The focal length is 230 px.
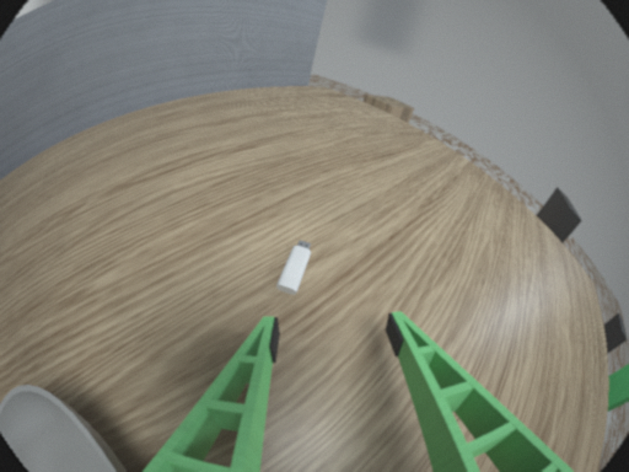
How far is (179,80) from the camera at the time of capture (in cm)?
36.8

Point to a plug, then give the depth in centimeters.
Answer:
[294,268], 13.1 centimeters

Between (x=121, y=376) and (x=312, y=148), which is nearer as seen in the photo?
(x=121, y=376)

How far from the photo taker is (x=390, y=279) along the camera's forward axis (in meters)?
0.147

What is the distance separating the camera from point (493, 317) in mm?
137

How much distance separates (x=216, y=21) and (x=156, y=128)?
1.082ft

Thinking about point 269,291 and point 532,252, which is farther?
point 532,252

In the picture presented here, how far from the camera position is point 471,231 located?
209mm

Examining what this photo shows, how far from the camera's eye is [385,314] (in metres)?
0.128

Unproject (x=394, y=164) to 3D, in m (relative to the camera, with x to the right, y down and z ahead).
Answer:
(0.103, -0.092, 0.274)

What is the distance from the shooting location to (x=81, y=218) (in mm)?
123

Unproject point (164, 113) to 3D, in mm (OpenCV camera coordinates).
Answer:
(-246, -199, 283)

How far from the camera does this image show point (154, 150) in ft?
0.666

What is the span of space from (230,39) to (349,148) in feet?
1.407

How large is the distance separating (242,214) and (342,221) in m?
0.075

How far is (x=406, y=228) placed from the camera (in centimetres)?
18.8

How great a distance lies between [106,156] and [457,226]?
1.340ft

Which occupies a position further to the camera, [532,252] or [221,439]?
[532,252]
